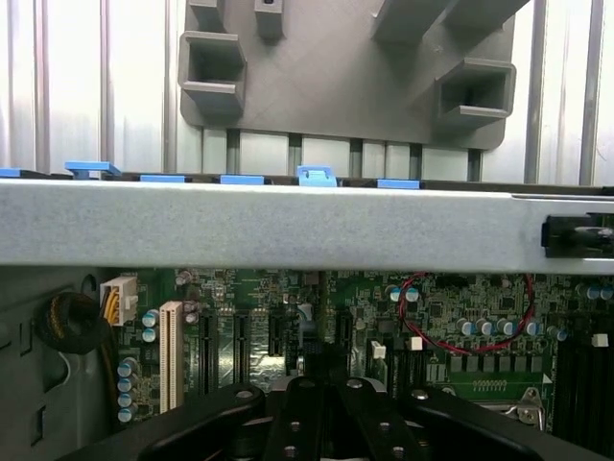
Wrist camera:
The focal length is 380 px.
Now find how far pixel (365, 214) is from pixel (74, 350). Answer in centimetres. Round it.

16 cm

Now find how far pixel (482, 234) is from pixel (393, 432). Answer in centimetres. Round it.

5 cm

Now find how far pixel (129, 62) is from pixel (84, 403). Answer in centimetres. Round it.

20 cm

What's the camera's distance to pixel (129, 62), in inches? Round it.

9 in

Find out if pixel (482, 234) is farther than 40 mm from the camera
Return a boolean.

True

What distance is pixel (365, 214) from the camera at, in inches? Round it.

3 in

